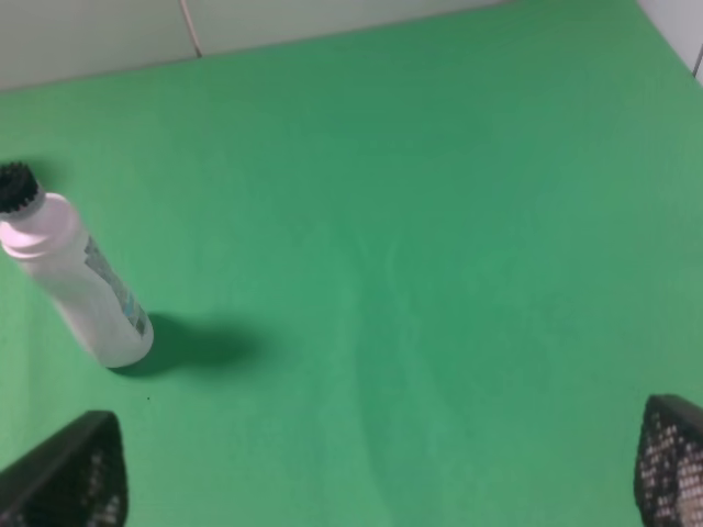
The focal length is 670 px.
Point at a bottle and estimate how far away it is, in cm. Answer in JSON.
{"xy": [76, 276], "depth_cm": 35.6}
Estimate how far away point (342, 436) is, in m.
0.393
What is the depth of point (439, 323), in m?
0.436
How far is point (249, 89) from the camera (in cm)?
61.2
